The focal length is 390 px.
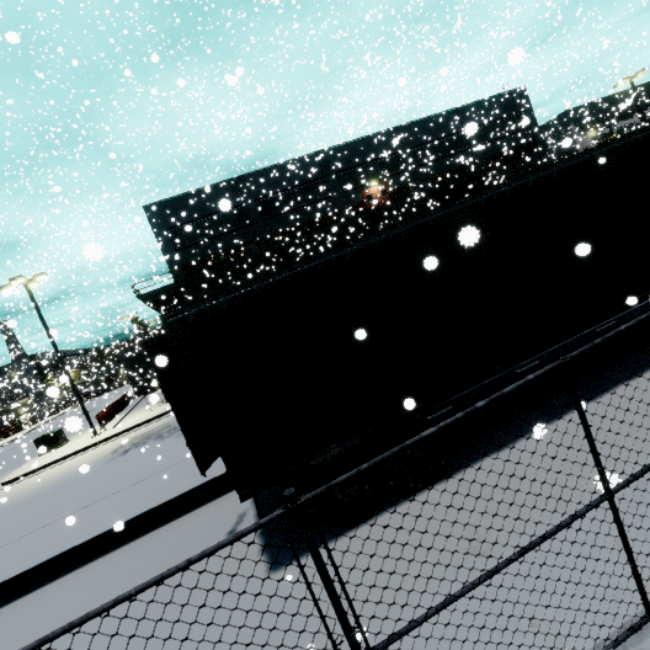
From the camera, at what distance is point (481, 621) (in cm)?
342

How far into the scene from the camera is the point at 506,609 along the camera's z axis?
3444 millimetres

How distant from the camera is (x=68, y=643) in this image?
5558mm

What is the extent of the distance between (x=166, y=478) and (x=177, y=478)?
553 millimetres

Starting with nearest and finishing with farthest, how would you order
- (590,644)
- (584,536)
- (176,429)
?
(590,644) → (584,536) → (176,429)

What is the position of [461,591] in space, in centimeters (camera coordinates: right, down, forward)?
(85, 168, 250)

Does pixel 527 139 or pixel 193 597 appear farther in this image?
pixel 527 139

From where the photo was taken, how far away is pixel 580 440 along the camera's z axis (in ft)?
20.0

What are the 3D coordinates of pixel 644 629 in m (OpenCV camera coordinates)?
(2.29, 2.20, 2.94)

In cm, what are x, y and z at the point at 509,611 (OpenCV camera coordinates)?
(156, 246, 342)

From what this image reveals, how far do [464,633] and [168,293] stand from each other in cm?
3259

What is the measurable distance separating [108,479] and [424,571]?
12296 millimetres

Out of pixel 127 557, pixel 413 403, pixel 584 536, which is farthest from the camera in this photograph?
pixel 127 557

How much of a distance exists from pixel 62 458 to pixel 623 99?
93.0 meters

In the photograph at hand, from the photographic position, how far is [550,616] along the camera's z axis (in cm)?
326

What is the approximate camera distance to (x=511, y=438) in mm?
6789

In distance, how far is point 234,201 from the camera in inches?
1351

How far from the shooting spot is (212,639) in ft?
15.4

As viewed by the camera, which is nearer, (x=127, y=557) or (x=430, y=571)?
(x=430, y=571)

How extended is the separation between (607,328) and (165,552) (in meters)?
11.3

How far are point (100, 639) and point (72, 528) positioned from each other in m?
4.45

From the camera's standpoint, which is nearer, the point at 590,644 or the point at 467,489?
the point at 590,644

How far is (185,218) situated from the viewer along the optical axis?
1298 inches
